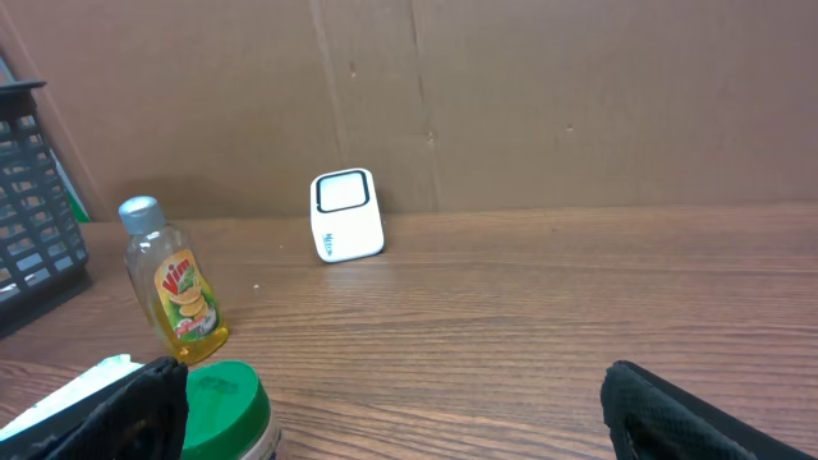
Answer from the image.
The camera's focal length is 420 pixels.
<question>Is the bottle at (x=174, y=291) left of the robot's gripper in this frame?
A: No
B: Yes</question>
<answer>B</answer>
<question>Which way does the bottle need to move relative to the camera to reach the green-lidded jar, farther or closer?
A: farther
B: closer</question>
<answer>B</answer>
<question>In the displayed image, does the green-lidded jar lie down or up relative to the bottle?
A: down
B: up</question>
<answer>A</answer>
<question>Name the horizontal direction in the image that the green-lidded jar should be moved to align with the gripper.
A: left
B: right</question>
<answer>B</answer>
